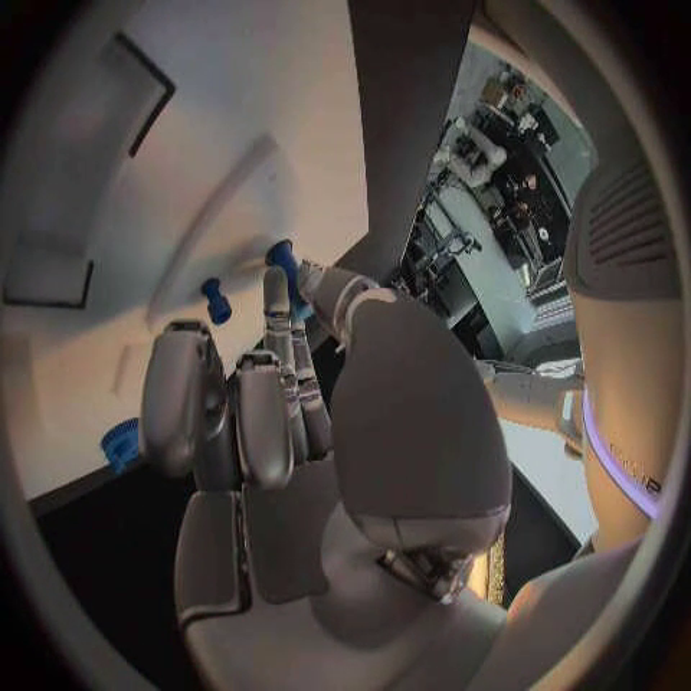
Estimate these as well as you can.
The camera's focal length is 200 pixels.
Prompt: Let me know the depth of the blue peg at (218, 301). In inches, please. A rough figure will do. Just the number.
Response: 4

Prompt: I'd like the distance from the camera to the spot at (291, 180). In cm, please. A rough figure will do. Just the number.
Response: 9

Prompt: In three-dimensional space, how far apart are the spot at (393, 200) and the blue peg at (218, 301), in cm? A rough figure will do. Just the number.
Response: 20

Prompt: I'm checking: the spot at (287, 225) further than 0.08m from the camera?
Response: yep

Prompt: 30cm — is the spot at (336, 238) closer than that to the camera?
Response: yep

